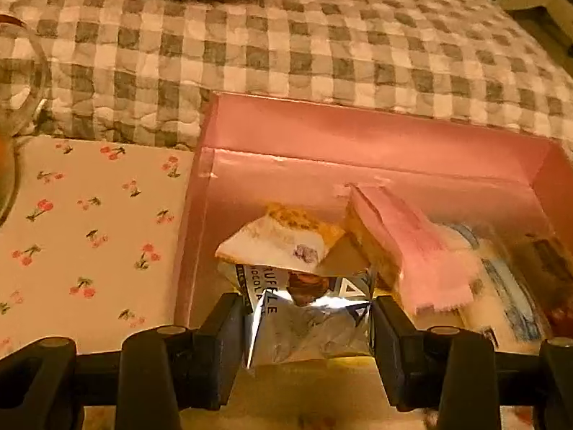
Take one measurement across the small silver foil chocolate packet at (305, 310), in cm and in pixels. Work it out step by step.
Actual span ~ 2.5 cm
Opposite edges: (302, 273), (311, 359)
Apparent span = sqrt((311 - 302)**2 + (359 - 273)**2) = 86 px
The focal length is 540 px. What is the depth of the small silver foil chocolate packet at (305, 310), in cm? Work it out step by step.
Distance from the camera = focal length * actual span / apparent span = 540 * 2.5 / 86 = 15.7 cm
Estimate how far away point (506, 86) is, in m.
0.404
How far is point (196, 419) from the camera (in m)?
0.213
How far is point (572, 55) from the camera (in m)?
1.679
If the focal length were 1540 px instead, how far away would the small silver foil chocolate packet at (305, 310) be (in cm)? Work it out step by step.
Distance from the camera = focal length * actual span / apparent span = 1540 * 2.5 / 86 = 44.8 cm
